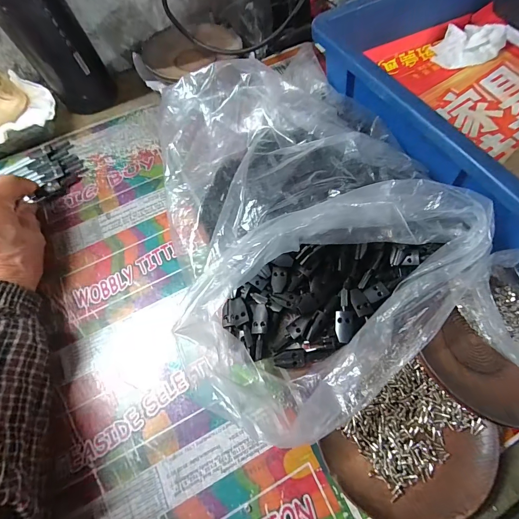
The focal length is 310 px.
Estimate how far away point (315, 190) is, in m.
0.217
